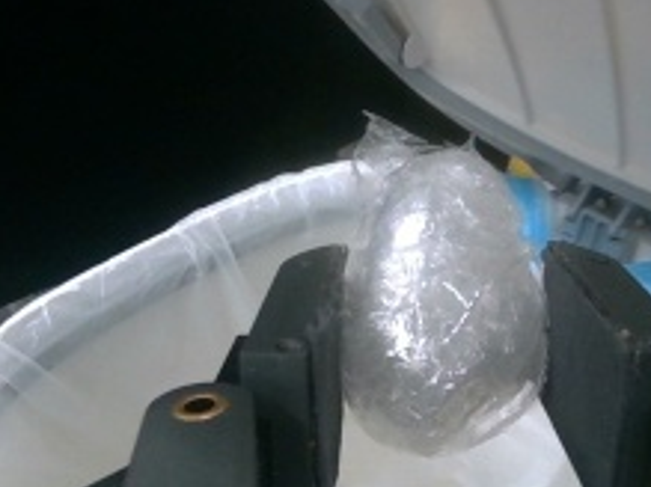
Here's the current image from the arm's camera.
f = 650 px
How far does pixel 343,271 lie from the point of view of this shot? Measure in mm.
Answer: Its depth is about 101 millimeters.
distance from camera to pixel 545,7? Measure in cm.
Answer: About 14.5 centimeters.
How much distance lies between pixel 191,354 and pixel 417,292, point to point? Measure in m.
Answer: It comes to 0.146 meters.
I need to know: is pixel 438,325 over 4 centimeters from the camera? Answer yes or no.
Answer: Yes.
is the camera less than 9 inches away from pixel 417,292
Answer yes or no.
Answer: Yes.
